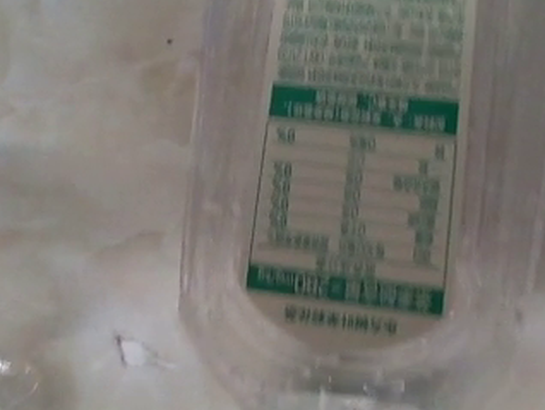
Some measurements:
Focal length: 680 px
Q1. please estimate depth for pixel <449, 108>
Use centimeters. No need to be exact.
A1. 9 centimeters or so.

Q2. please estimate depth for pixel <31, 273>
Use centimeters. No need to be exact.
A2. 18 centimeters or so.

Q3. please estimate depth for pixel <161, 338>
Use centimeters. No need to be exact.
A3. 17 centimeters or so.

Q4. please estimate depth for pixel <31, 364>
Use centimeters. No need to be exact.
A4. 18 centimeters or so.

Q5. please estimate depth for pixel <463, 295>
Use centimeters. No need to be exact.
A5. 9 centimeters or so.

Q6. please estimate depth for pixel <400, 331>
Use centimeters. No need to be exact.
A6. 9 centimeters or so.

